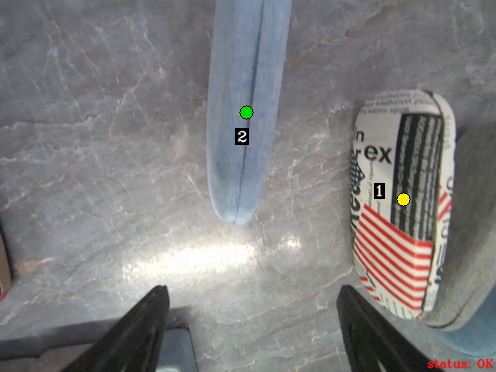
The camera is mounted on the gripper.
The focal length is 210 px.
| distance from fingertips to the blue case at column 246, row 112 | 8.3cm. |
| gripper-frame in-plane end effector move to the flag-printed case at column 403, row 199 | 9.9cm right, then 1.7cm up. |
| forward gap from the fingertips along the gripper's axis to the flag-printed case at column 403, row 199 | 5.5cm. |
